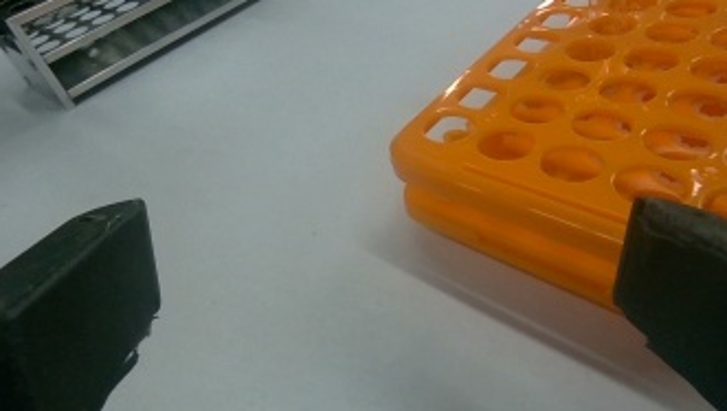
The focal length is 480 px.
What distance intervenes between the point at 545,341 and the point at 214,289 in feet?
0.443

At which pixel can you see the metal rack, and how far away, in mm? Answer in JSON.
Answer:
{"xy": [128, 23], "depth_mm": 387}

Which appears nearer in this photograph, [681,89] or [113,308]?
[113,308]

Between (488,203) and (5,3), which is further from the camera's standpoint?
(5,3)

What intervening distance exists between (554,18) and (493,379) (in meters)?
0.166

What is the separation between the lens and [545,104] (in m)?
0.177

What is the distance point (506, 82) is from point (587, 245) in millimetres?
80

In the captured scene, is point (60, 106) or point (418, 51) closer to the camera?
point (418, 51)

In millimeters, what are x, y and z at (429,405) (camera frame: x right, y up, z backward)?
(21, -65, -152)

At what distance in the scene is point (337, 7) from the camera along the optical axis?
41.3cm

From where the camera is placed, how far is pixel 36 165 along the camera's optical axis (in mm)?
316

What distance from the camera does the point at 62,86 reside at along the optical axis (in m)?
0.361

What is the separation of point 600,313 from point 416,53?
219mm

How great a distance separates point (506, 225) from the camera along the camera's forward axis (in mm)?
164

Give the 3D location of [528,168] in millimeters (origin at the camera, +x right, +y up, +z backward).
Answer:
(52, 12, -152)

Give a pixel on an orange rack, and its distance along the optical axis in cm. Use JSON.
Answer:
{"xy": [633, 97], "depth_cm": 17.3}

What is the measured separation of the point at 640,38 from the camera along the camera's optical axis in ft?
0.635

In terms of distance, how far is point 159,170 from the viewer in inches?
11.15

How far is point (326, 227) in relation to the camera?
22.2cm
